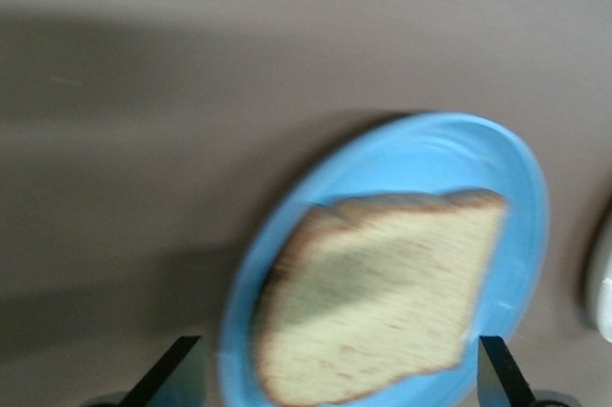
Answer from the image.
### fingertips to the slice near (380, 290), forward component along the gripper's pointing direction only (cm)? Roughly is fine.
Close to 6cm.

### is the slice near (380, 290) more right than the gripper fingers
yes

